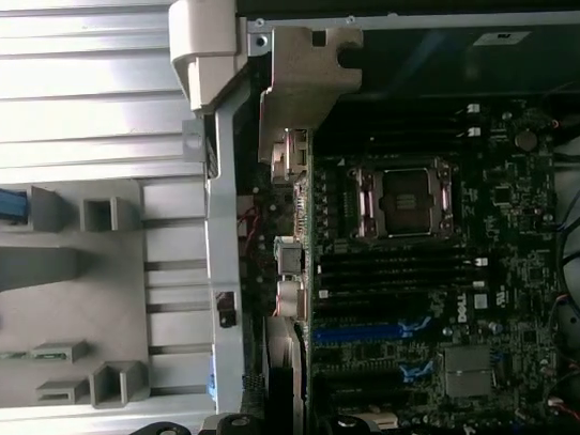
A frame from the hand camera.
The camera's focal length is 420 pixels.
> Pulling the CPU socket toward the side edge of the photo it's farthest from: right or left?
Left.
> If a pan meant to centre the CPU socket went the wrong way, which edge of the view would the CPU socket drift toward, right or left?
Right.
